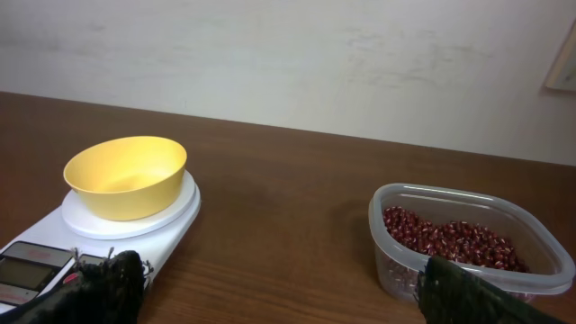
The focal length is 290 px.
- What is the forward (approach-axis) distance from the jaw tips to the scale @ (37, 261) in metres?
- About 0.135 m, forward only.
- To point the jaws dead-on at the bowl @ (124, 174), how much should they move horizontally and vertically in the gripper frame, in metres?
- The alignment correction needed for the bowl @ (124, 174) in the end effector's frame is 0.201 m to the left and 0.092 m down.
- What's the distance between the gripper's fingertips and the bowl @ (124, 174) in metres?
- About 0.332 m straight-line.
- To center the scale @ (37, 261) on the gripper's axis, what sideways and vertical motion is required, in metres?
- Move 0.234 m to the left and 0.127 m down.
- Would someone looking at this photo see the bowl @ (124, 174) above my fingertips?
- Yep.
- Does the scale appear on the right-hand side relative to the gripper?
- nope
